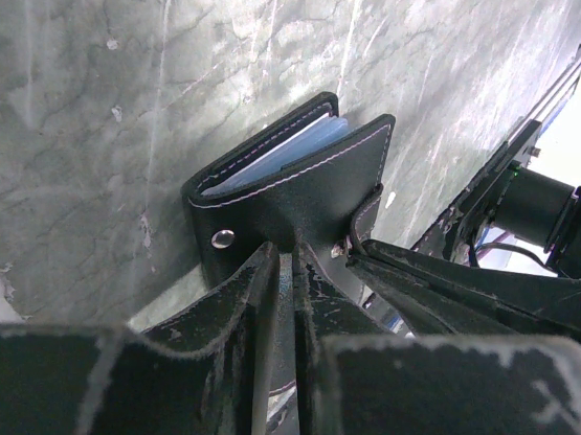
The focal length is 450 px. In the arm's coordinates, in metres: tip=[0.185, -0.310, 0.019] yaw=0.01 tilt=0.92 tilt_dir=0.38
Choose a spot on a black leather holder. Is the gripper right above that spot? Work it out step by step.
Black leather holder: pixel (300, 205)
Where the gripper would land: (246, 227)
Error right in the image ≈ 0.007 m
Error up in the image ≈ 0.014 m
Image right, in the arm's axes = (cos(yaw), sin(yaw)) = (cos(0.01), sin(0.01)) = (1.000, 0.010)
Image up, in the arm's axes = (-sin(yaw), cos(yaw)) = (-0.010, 1.000)
Move = error right × image right + error up × image up = 0.007 × (1.000, 0.010) + 0.014 × (-0.010, 1.000) = (0.007, 0.014) m
Target = tip + move = (0.185, -0.310) + (0.007, 0.014) = (0.192, -0.296) m
Length of the move = √(0.007² + 0.014²) = 0.016 m
Lined up (within 0.02 m)? 0.016 < 0.02, so yes
